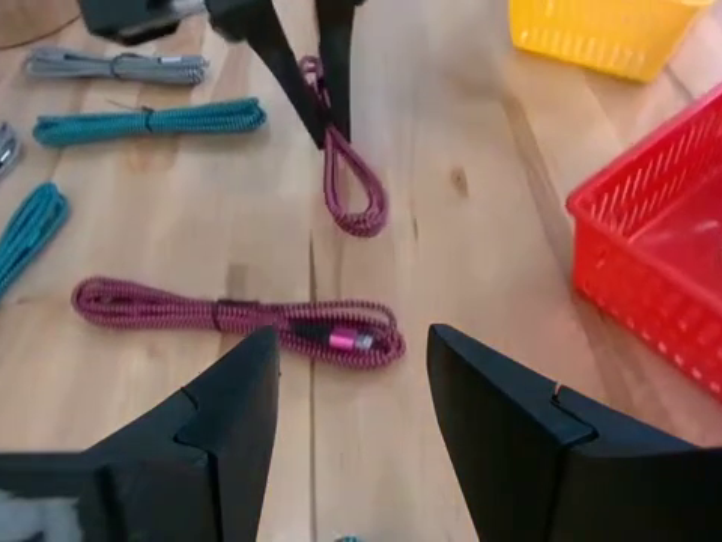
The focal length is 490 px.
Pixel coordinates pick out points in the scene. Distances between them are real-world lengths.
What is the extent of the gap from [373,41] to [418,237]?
18.4 centimetres

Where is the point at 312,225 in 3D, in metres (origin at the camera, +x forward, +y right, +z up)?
(0.266, -0.027, 0.025)

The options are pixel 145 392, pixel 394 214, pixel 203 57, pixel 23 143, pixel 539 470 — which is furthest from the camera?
pixel 203 57

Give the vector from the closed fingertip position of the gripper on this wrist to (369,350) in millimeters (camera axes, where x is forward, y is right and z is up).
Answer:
(96, 2, -15)

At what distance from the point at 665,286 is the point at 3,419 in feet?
0.915

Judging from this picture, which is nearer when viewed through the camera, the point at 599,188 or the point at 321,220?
the point at 599,188

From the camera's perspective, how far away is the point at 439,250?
0.818 ft

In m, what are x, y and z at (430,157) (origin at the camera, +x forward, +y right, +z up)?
(0.287, 0.040, 0.066)

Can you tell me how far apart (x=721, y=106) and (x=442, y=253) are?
0.132 meters

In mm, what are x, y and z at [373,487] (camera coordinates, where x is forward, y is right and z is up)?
(187, 5, -82)

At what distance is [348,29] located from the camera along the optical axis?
0.725ft

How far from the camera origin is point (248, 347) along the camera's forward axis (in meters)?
0.092

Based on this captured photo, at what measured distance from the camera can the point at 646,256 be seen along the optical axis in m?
0.171

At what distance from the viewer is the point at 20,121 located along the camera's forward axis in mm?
343

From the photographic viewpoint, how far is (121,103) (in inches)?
13.56

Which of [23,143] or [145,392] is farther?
[23,143]

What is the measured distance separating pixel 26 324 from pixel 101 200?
0.087 metres

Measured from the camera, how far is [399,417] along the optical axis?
202mm

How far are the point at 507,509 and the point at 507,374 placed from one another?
0.069ft

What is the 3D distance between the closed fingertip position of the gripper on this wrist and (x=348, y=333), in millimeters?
98

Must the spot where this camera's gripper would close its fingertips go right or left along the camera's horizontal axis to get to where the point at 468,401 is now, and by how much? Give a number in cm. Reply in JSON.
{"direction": "right", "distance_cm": 1.9}

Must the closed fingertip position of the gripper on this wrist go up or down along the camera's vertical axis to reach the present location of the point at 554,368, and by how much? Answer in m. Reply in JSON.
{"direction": "down", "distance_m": 0.022}

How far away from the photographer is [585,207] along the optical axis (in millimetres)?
193

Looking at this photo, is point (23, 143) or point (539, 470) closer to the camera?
point (539, 470)

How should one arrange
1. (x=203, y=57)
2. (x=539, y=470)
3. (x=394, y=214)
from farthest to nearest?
(x=203, y=57) → (x=394, y=214) → (x=539, y=470)

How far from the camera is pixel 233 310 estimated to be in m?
0.223

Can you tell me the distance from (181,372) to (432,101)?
223 mm
